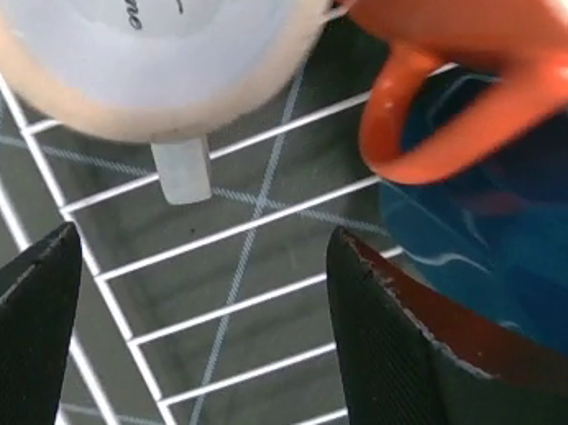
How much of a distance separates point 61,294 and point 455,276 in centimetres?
10.2

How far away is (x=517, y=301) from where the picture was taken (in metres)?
0.152

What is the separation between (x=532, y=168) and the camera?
16.1 cm

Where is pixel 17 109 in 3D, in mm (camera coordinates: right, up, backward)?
(-98, 38, -225)

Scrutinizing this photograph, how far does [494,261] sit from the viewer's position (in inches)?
6.28

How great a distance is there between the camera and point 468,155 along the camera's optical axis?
15.2cm

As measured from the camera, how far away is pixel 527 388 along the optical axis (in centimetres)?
6.4

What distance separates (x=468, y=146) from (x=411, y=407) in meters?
0.074

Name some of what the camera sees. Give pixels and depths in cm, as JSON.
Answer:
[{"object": "blue mug", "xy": [557, 232], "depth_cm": 14.6}]

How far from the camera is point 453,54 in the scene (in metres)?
0.156

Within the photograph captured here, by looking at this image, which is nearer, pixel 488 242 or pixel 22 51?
pixel 22 51

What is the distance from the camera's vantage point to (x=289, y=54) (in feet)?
0.370

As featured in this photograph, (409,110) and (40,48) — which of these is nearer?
(40,48)

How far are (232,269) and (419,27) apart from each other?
0.134 m

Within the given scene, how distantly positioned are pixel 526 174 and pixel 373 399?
0.076 m

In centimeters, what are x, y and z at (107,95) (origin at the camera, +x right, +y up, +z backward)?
(-3.2, 2.1, -11.2)

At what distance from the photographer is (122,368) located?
266 mm
